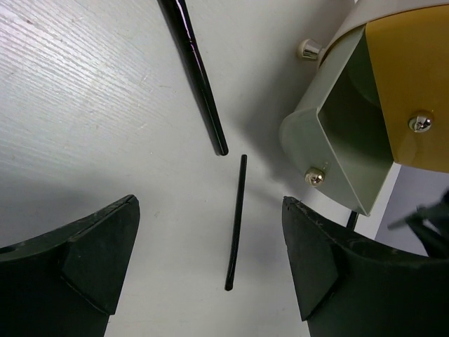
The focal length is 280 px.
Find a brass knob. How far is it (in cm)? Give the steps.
Position in the image: (316, 175)
Endpoints: (305, 173), (322, 181)
Apparent span = √((322 − 305)² + (181 − 173)²) = 19 px
Real span ≈ 2.2 cm
Distance from the camera = focal length × real span ÷ apparent span = 280 × 2.2 ÷ 19 = 32.4 cm
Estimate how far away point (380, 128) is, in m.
0.378
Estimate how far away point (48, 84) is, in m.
0.182
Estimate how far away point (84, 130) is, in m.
0.203
